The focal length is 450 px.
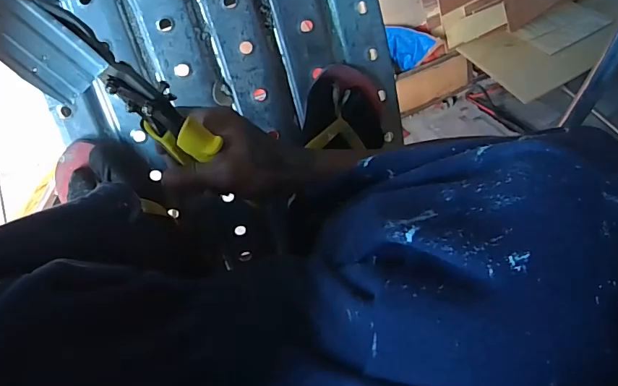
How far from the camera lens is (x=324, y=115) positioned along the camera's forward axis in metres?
0.466

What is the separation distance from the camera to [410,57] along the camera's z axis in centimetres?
330.2

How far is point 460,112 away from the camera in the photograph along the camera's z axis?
3.587 m

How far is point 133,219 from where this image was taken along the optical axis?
0.356 metres

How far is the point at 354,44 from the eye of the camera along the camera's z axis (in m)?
0.467

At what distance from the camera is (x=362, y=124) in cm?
48.2

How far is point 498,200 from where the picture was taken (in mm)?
152

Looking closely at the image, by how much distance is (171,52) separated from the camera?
0.415 meters
